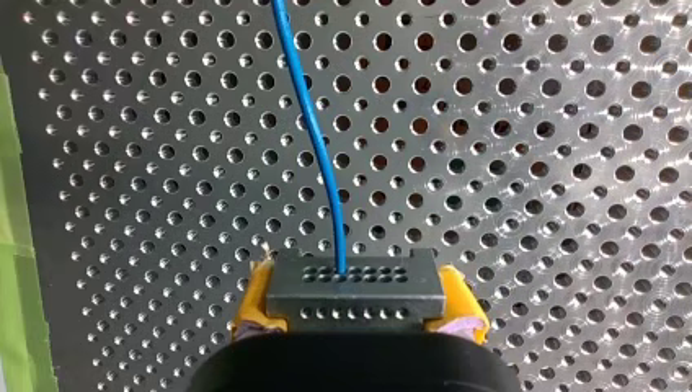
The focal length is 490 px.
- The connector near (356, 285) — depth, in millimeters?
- 112 millimeters
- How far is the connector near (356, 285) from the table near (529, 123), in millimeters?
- 168 millimeters
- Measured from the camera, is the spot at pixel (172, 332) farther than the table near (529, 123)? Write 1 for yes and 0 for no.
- 1
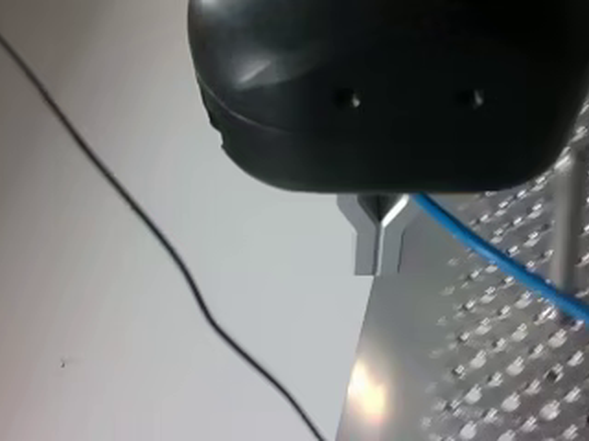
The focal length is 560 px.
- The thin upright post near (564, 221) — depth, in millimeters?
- 330 millimeters
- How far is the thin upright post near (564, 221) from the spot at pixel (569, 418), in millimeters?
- 116 millimeters
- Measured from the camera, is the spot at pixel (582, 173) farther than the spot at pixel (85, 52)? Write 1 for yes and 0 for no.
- 0
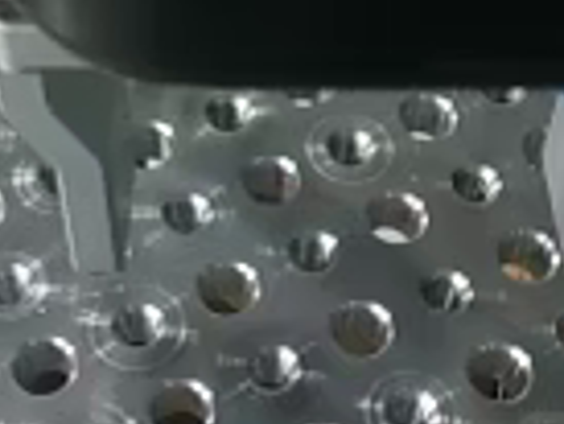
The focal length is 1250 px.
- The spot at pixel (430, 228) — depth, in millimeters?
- 189 millimeters
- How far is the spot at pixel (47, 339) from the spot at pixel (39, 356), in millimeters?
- 3 millimeters
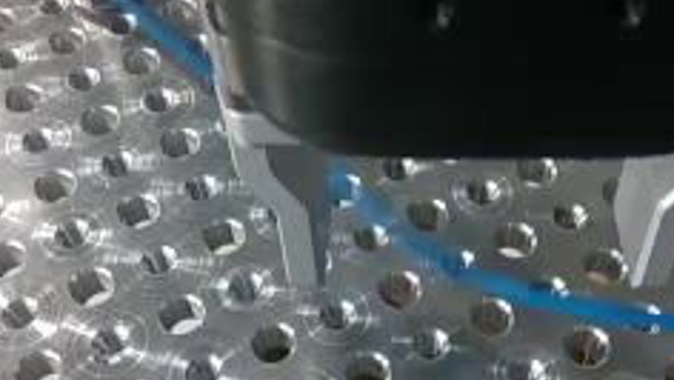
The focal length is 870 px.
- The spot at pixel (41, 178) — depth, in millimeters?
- 203 millimeters
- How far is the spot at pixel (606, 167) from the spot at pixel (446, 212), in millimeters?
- 40 millimeters
